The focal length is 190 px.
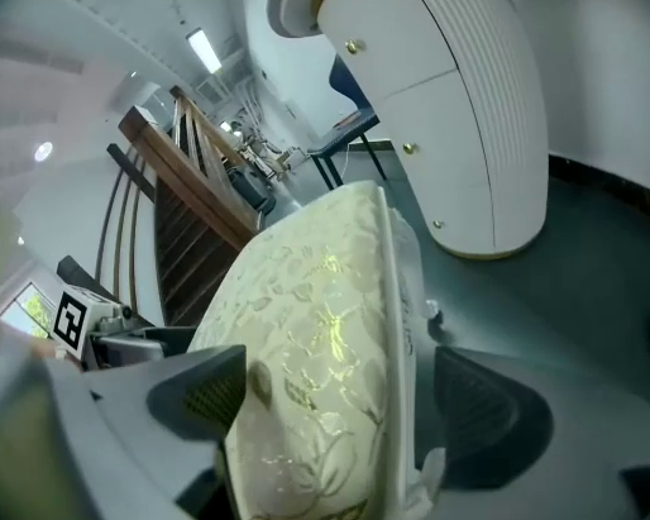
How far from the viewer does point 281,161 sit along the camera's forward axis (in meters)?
4.09

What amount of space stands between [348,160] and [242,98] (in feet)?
13.51

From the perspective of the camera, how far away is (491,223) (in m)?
0.35

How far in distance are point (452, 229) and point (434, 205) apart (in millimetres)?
86

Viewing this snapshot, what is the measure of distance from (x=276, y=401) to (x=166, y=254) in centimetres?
246.5

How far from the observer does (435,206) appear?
0.42 metres

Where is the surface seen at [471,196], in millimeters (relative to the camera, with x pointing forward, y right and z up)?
(332, 311, 134)

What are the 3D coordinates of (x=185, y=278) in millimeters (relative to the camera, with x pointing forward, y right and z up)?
(1507, -1253, -176)

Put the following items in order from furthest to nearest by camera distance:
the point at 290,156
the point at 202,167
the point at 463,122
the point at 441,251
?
the point at 290,156
the point at 202,167
the point at 441,251
the point at 463,122

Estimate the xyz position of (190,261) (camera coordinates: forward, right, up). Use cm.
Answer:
(167.3, -132.5, -1.9)

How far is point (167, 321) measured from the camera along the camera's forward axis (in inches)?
57.66

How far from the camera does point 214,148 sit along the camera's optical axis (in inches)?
90.97

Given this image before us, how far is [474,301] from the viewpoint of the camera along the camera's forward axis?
1.341 feet

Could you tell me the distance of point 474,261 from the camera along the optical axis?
466 millimetres

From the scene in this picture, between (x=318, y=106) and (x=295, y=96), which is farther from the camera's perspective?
(x=295, y=96)

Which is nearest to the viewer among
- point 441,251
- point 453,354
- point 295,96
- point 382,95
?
point 453,354

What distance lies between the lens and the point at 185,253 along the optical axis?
161.8 cm

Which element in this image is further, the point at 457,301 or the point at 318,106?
the point at 318,106

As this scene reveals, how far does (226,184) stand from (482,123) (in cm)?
209.0

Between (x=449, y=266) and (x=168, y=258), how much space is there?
8.124 ft

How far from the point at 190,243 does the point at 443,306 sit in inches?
81.42

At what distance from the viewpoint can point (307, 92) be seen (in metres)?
1.80

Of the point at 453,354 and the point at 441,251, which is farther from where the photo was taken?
the point at 441,251
